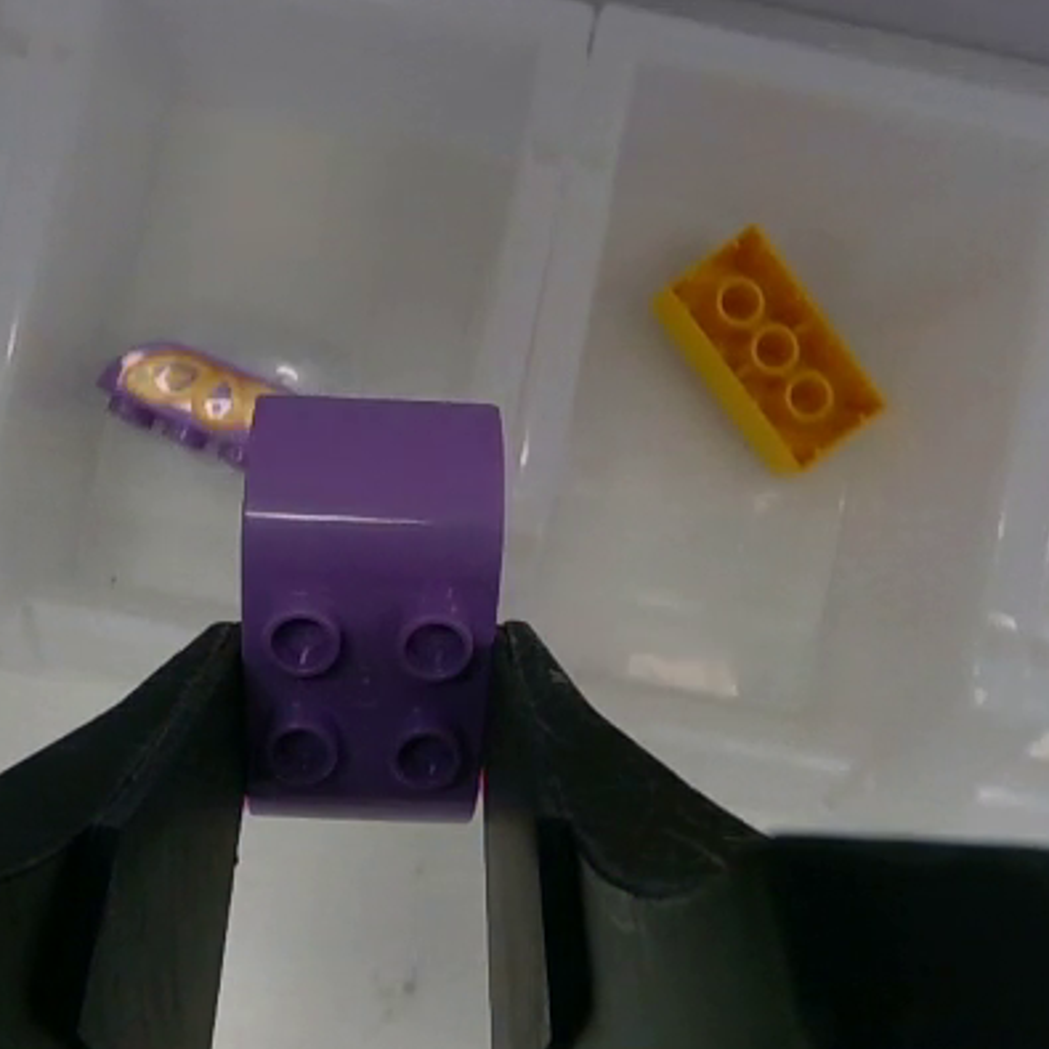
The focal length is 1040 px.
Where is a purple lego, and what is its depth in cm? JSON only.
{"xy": [370, 495], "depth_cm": 12.5}
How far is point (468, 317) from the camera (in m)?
0.308
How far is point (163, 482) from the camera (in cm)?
30.5
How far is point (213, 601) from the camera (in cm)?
30.0
